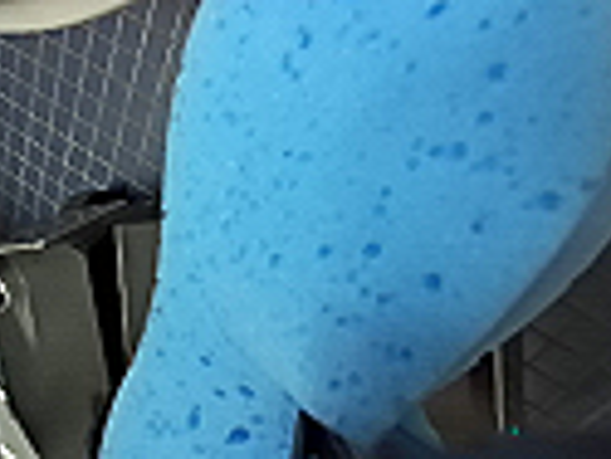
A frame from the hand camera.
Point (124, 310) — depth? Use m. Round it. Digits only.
0.50
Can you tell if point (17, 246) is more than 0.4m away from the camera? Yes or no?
Yes
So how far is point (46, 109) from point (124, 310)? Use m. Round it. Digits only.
0.50
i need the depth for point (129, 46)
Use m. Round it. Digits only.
0.65
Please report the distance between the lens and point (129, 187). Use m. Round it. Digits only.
0.75
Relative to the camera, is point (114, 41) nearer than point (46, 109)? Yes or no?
Yes
